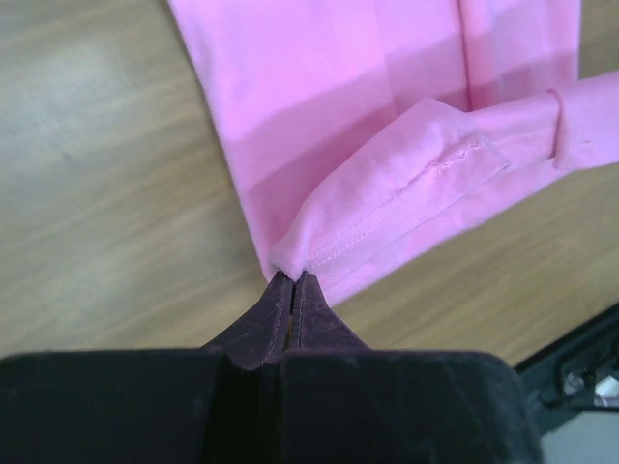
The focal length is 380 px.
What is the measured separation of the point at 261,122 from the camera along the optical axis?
20.1 centimetres

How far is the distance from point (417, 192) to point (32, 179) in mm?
178

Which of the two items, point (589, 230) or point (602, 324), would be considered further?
point (602, 324)

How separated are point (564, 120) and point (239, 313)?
0.21 meters

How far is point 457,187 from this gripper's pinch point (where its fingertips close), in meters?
0.08

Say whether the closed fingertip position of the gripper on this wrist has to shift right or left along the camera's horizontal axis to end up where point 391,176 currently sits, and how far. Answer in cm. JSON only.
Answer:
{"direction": "right", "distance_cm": 3.7}

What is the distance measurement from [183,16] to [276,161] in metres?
0.08

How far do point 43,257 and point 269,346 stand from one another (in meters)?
0.17

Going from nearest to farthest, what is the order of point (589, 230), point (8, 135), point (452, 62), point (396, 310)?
point (8, 135), point (452, 62), point (396, 310), point (589, 230)

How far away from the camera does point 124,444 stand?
29mm

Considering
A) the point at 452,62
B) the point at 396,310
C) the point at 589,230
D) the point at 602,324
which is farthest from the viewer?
the point at 602,324

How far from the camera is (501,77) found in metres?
0.23

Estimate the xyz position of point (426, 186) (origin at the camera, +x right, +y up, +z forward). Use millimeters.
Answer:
(47, 21, 156)

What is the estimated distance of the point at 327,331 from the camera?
3.39 inches

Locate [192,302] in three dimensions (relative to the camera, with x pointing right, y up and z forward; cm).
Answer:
(-7.2, -3.9, 22.9)

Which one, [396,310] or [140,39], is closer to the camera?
[140,39]

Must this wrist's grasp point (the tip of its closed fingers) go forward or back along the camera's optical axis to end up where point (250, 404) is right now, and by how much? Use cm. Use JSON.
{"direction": "back", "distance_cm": 9.9}

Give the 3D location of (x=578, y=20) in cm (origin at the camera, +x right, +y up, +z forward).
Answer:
(17.3, 14.1, 24.3)

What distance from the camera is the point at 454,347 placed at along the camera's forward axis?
0.33 meters

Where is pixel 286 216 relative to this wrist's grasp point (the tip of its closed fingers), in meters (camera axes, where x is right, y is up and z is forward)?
(-0.009, 0.029, 0.073)

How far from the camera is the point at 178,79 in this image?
18.4 cm

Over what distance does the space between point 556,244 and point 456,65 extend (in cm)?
19.5

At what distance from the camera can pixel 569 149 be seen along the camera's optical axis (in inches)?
7.07

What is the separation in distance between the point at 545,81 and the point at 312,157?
17.1 centimetres

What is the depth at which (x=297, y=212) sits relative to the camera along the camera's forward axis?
0.22m

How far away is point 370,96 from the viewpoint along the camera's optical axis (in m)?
0.22

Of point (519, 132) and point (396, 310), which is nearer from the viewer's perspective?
point (519, 132)
